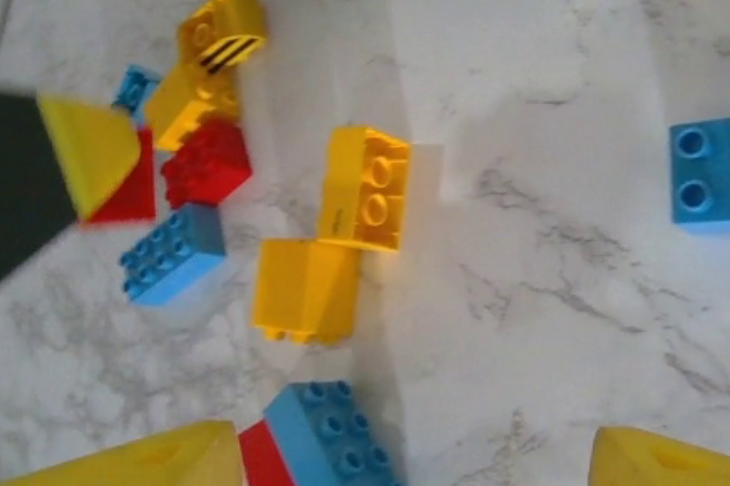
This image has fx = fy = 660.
Query: If I nudge the long blue brick at pixel 183,248 closer to the small yellow plastic brick at pixel 365,181, which way does it travel in the photo, right or left?
Result: Right.
Query: Sweeping your eyes across the image from left to right, which do you reach first, the small yellow plastic brick at pixel 365,181 or the long blue brick at pixel 183,248?
Result: The long blue brick.
